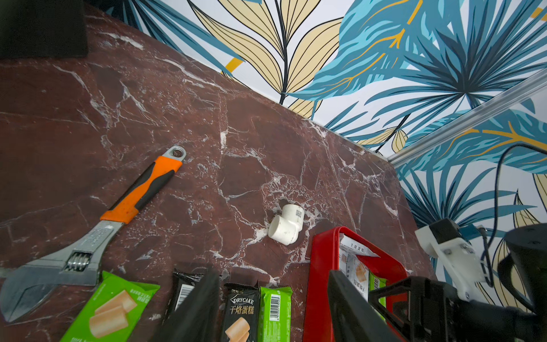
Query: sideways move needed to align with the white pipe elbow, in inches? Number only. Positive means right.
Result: 0.8
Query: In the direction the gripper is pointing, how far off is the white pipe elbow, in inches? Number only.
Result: 6.3
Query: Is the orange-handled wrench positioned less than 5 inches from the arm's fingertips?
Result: Nope
